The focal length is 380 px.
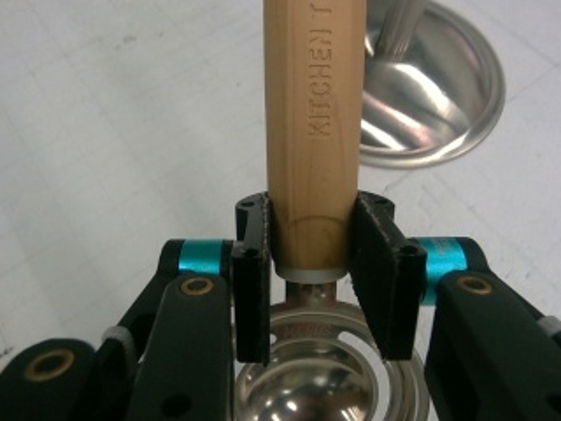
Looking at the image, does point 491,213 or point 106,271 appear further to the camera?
point 491,213

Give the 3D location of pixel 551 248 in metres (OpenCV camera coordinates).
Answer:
(0.136, 0.019, 0.193)

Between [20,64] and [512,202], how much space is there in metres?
0.31

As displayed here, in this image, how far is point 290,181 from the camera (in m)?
0.09

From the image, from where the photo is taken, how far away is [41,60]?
238 millimetres

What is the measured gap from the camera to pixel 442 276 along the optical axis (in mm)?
78

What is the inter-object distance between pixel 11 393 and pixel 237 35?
0.25 meters

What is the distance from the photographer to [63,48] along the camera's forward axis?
0.24m

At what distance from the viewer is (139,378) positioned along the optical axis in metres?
0.05

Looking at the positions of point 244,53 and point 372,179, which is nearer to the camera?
point 372,179

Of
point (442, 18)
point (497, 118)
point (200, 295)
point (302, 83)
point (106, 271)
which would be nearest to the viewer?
point (200, 295)

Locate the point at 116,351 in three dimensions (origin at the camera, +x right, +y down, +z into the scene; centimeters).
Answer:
(-2.6, 2.2, 5.9)

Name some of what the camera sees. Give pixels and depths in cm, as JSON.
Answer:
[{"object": "wooden handle", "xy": [312, 113], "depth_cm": 9.1}]

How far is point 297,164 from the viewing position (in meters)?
0.09

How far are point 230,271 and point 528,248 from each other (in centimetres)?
17.8

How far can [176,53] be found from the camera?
243mm

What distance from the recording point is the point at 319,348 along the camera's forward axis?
0.299 ft

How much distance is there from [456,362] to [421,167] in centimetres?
16.5
